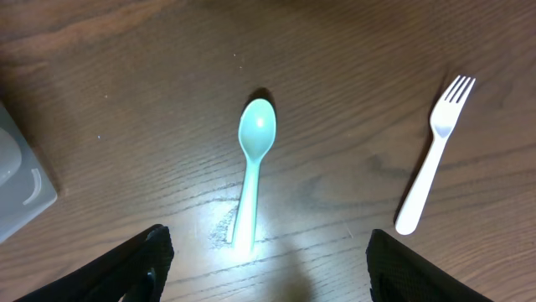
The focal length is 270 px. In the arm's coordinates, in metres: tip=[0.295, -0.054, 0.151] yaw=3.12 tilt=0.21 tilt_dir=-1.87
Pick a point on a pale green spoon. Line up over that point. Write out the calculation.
Pale green spoon: pixel (257, 120)
Where the gripper would land: (256, 151)
Error right in the image ≈ 0.001 m
Error up in the image ≈ 0.028 m
Image right, in the arm's axes = (cos(yaw), sin(yaw)) = (cos(3.12), sin(3.12)) = (-1.000, 0.022)
Image up, in the arm's axes = (-sin(yaw), cos(yaw)) = (-0.022, -1.000)
Move = error right × image right + error up × image up = 0.001 × (-1.000, 0.022) + 0.028 × (-0.022, -1.000) = (-0.002, -0.028) m
New position = tip + move = (0.295, -0.054) + (-0.002, -0.028) = (0.293, -0.082) m
Distance to move = √((-0.002)² + (-0.028)²) = 0.028 m
Lined up before the move (within 0.02 m)? 0.028 ≥ 0.02, so no
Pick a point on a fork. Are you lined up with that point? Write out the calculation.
Fork: pixel (447, 109)
Where the gripper would land: (256, 151)
Error right in the image ≈ 0.173 m
Error up in the image ≈ 0.037 m
Image right, in the arm's axes = (cos(yaw), sin(yaw)) = (cos(3.12), sin(3.12)) = (-1.000, 0.022)
Image up, in the arm's axes = (-sin(yaw), cos(yaw)) = (-0.022, -1.000)
Move = error right × image right + error up × image up = 0.173 × (-1.000, 0.022) + 0.037 × (-0.022, -1.000) = (-0.174, -0.033) m
New position = tip + move = (0.295, -0.054) + (-0.174, -0.033) = (0.121, -0.087) m
Distance to move = √((-0.174)² + (-0.033)²) = 0.177 m
Lined up (within 0.02 m)? 0.177 ≥ 0.02, so no
